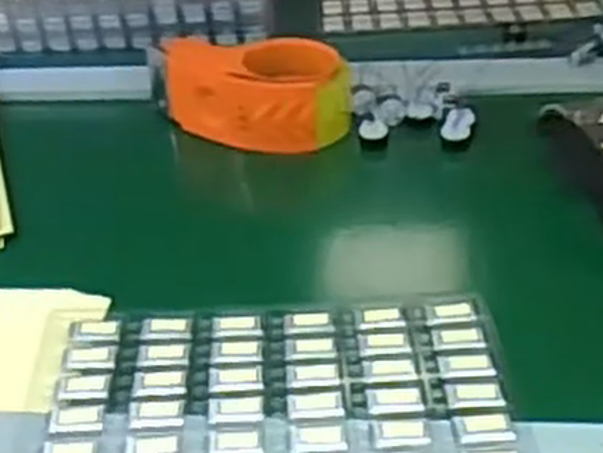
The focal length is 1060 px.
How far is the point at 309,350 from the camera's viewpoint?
0.601 meters

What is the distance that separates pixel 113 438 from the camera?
55.0 cm

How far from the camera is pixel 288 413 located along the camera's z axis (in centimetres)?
55.7

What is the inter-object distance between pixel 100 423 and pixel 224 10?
0.487 m

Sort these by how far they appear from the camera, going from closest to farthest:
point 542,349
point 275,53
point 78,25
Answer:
1. point 542,349
2. point 275,53
3. point 78,25

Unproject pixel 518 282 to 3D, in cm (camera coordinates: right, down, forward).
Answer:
(15.6, 4.0, 76.3)

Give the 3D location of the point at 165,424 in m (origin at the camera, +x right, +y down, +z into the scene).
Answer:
(-0.072, 0.104, 0.555)

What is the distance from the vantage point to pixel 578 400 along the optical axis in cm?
71.2

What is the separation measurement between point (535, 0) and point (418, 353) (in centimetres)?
50.1

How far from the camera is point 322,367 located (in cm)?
58.6

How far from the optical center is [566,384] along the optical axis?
719 mm

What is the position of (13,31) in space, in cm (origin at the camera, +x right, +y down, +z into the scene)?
(-26.1, -17.6, 95.6)

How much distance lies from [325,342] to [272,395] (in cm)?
5.3

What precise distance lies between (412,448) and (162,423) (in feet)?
0.434

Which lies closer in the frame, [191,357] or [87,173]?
[191,357]

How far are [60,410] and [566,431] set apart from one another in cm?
26.6

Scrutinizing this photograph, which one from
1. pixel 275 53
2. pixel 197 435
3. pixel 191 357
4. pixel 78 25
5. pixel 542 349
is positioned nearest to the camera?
pixel 197 435

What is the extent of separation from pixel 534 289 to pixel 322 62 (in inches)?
9.29

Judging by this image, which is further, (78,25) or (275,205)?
(78,25)

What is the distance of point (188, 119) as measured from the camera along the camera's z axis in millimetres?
838

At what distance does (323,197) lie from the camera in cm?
81.4

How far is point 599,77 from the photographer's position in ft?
2.782
